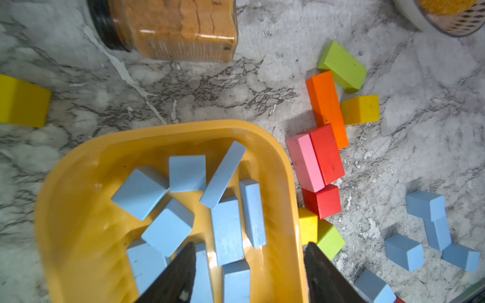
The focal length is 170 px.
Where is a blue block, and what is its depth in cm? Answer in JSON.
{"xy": [144, 188], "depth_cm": 13.5}
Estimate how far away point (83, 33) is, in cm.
14.6
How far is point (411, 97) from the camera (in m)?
0.25
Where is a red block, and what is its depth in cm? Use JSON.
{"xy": [322, 202], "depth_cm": 18.5}
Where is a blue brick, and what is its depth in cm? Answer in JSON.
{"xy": [226, 218], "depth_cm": 16.8}
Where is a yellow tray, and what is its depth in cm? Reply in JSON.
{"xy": [86, 230], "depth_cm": 12.1}
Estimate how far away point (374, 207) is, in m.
0.24
